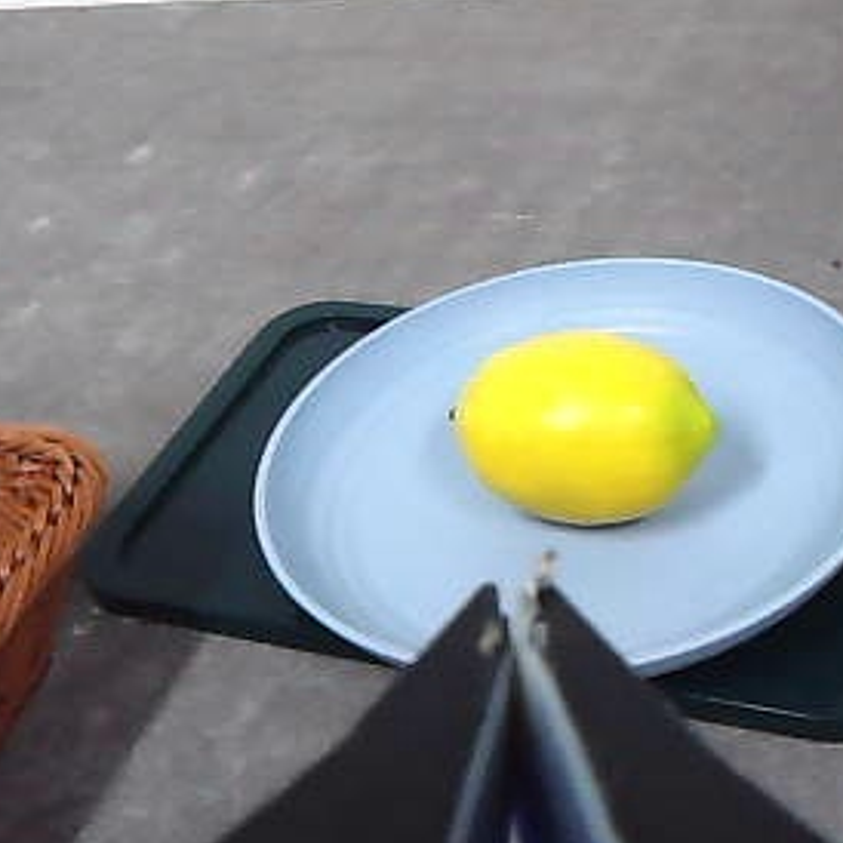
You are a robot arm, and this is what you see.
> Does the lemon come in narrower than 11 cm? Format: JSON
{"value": true}
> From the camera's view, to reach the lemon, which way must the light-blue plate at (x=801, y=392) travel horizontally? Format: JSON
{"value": "left"}
